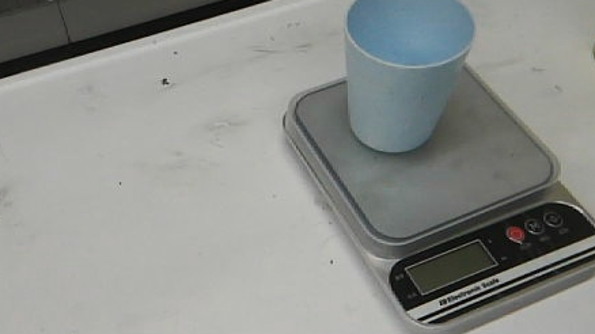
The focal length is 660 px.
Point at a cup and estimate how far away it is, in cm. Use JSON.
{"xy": [408, 37], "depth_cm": 42.4}
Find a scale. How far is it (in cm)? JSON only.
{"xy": [469, 230], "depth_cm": 42.5}
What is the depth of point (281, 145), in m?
0.499
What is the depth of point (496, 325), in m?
0.412
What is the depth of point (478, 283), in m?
0.404
